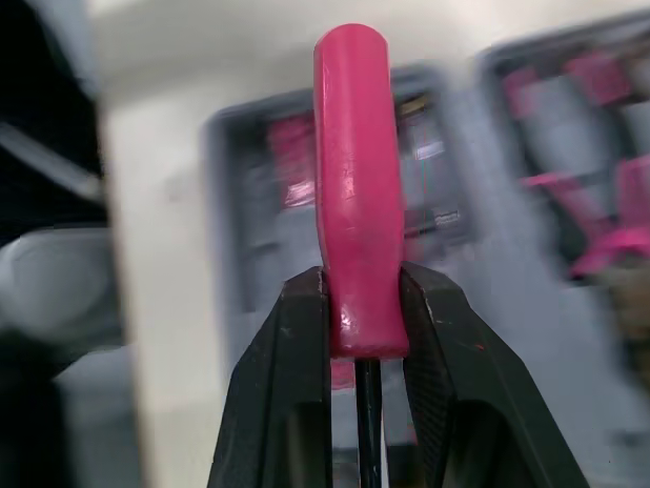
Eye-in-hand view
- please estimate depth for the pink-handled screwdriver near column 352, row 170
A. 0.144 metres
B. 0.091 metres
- B
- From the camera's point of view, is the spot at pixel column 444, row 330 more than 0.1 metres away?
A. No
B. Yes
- A
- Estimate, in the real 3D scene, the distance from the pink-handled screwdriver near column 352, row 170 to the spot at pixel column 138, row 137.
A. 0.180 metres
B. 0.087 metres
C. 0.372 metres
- A
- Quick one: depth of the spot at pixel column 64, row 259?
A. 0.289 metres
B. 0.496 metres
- A
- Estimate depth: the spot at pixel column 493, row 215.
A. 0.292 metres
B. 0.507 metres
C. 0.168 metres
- C
